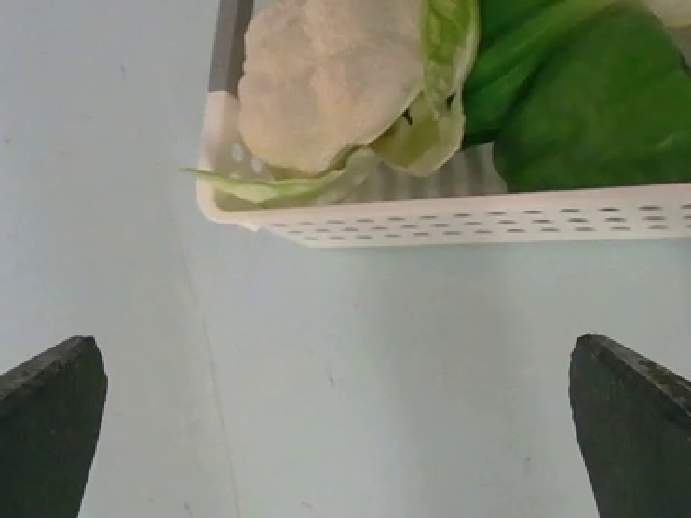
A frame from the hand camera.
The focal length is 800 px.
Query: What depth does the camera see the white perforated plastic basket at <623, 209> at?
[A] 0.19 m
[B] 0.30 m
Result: [B]
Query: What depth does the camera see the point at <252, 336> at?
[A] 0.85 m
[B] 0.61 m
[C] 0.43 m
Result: [C]
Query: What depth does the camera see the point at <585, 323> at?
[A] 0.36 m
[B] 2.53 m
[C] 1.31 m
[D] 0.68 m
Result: [A]
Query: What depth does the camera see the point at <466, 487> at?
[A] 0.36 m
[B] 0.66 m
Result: [A]
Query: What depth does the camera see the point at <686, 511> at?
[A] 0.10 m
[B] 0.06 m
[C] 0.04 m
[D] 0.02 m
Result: [A]
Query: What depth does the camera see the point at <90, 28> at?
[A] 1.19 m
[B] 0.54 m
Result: [B]
